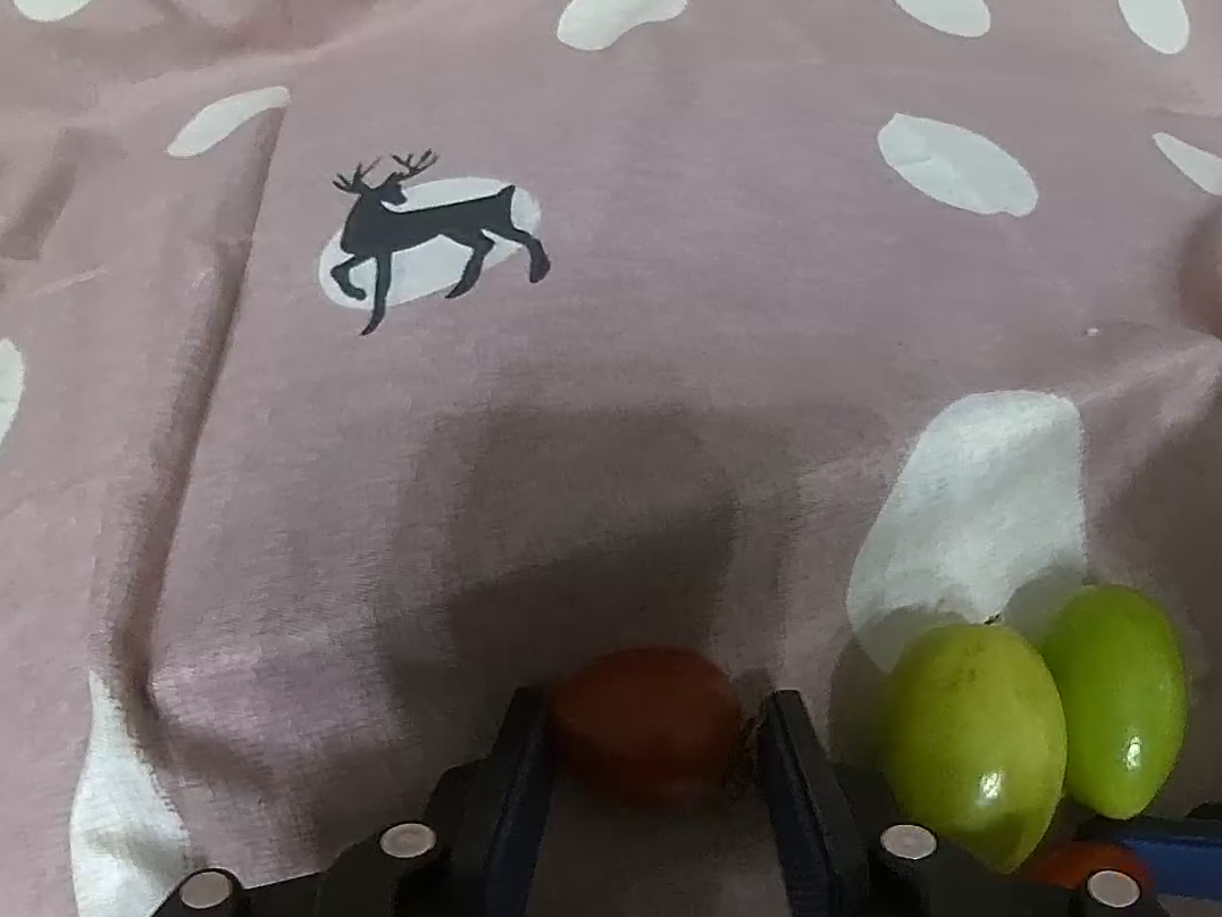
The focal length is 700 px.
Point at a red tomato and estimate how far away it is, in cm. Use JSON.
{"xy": [646, 725], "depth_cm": 10.5}
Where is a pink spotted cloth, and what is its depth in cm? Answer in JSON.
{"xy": [553, 94], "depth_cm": 24.0}
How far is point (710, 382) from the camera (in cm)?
16.2
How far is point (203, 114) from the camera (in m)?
0.249
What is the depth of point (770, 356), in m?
0.168
